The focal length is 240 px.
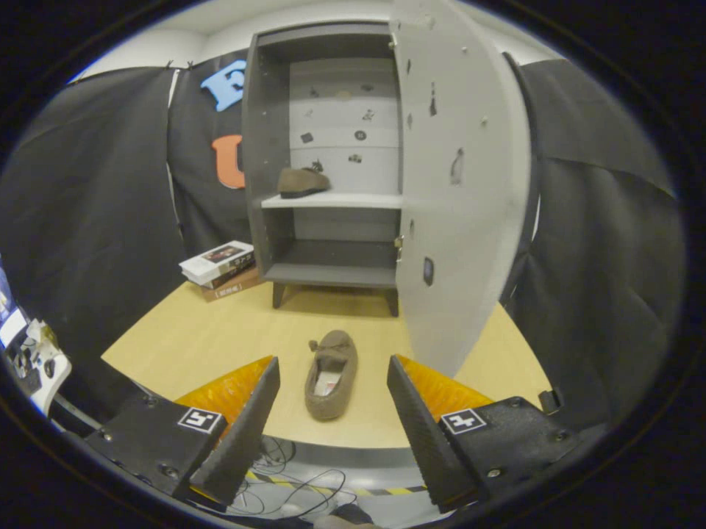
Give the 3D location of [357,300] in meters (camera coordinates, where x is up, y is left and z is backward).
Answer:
(-0.126, -0.015, -0.720)

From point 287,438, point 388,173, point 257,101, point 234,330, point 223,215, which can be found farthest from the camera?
point 223,215

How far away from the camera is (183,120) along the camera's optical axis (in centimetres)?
76.6

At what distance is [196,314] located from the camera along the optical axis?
1.992 feet

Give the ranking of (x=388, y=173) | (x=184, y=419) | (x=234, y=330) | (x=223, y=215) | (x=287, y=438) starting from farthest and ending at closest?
(x=223, y=215), (x=388, y=173), (x=234, y=330), (x=287, y=438), (x=184, y=419)

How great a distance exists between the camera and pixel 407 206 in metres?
0.481

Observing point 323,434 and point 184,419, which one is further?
point 323,434

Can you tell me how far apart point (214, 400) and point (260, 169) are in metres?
0.572

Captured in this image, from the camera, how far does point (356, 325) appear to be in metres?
0.606

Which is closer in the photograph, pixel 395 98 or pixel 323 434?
pixel 323 434

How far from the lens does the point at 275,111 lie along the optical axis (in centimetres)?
52.0

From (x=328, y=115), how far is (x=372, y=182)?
289mm

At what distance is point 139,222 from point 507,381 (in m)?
1.478

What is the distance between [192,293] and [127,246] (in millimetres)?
498

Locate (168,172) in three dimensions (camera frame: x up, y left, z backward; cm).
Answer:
(55.8, 91.9, -86.8)

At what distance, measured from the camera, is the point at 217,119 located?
80.6cm

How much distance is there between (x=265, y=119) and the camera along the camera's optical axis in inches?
18.86

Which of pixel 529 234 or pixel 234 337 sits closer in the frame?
pixel 234 337

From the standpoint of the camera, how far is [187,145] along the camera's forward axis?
0.828m

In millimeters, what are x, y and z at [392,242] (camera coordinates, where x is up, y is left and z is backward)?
(91, -139, -839)

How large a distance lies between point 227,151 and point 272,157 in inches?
19.88

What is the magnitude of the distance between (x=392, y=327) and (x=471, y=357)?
221 mm

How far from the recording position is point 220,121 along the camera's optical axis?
2.666 ft
